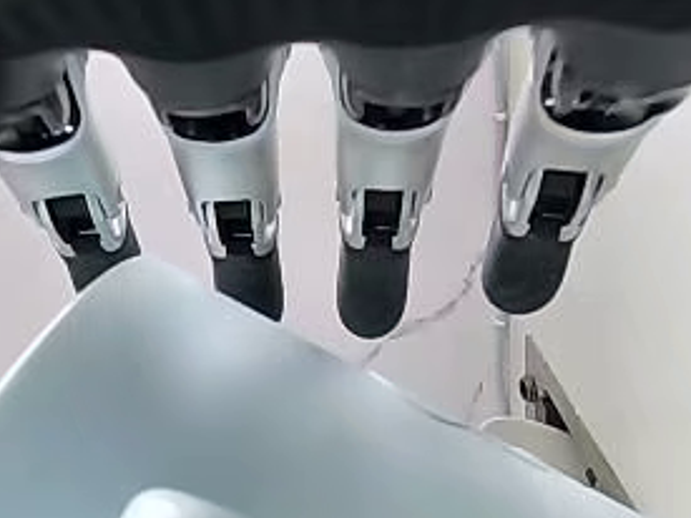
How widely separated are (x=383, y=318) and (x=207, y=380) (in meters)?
0.093

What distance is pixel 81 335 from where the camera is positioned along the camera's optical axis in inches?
3.20

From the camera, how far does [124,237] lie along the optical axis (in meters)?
0.122

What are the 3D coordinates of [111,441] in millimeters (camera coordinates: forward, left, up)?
(75, 23, -18)

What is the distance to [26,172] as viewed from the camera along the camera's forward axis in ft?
0.324

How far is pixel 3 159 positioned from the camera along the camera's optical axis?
0.096 m

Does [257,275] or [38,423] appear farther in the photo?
[257,275]

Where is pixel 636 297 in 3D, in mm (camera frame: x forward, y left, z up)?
(516, -180, -26)

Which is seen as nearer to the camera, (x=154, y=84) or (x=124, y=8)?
(x=124, y=8)

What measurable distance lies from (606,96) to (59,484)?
0.069 m

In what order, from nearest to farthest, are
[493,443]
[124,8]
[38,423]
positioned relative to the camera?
[124,8] → [38,423] → [493,443]

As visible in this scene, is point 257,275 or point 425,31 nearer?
point 425,31

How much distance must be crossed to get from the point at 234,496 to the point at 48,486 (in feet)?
0.059

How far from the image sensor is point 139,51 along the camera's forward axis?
0.186ft

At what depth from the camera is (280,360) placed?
88 millimetres

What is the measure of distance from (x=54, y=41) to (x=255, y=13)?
0.044 feet

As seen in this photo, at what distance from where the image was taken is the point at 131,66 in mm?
81

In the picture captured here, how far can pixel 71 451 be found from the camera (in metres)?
0.073

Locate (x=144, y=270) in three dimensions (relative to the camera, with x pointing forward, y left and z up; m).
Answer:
(0.092, 0.024, -0.001)

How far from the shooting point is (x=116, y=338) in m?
0.082

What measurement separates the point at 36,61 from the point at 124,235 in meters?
0.050

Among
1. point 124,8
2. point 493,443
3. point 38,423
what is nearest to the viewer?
point 124,8
